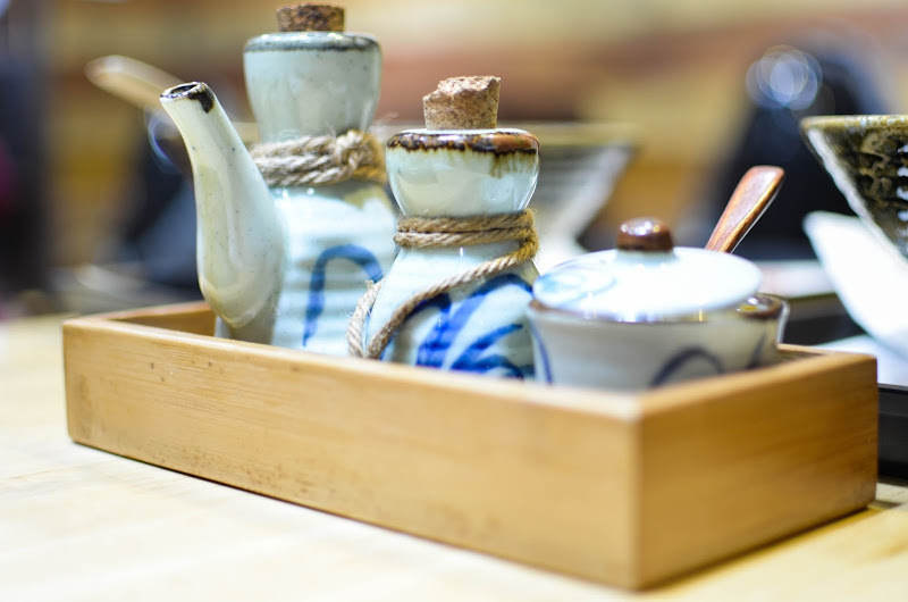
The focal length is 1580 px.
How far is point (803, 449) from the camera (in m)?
0.495
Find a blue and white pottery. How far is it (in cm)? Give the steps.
Position in the image: (293, 226)
Edge pixels: (284, 344), (291, 33)
Size in the image = √((291 - 284)² + (344 - 33)²) = 311 px
Actual size ≈ 11.9 cm
Depth = focal length · actual size / size in the image = 1580 · 11.9 / 311 = 60.5 cm
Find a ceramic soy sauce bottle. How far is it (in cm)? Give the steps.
Position in the image: (459, 239)
Edge pixels: (452, 368), (470, 77)
Size in the image = √((470 - 452)² + (368 - 77)²) = 292 px
Actual size ≈ 9.9 cm
Depth = focal length · actual size / size in the image = 1580 · 9.9 / 292 = 53.6 cm
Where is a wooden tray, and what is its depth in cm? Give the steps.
Position in the image: (489, 445)
Edge pixels: (69, 400), (869, 485)
Size in the image = √((869 - 69)² + (485 - 400)²) = 805 px
Actual size ≈ 25.0 cm
Depth = focal length · actual size / size in the image = 1580 · 25.0 / 805 = 49.1 cm
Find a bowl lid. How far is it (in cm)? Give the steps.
Position in the image: (647, 279)
Edge pixels: (534, 284), (761, 275)
Size in the image = √((761 - 534)² + (284 - 275)²) = 227 px
Actual size ≈ 7.1 cm
Depth = focal length · actual size / size in the image = 1580 · 7.1 / 227 = 49.4 cm
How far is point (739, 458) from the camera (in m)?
0.472
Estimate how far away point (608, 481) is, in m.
0.448
